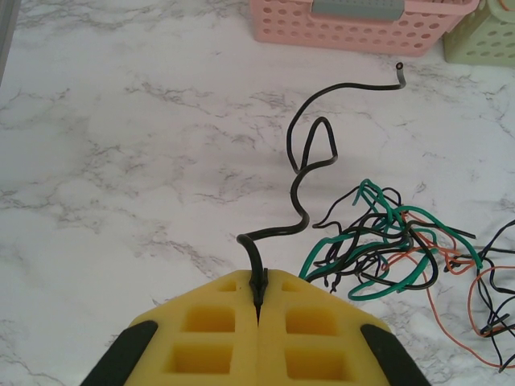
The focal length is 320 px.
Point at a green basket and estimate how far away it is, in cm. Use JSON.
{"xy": [481, 39], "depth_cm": 30.6}
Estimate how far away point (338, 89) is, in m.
0.345
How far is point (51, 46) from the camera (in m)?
0.360
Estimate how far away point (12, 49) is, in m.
0.359
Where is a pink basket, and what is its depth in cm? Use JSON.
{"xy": [285, 22], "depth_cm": 31.6}
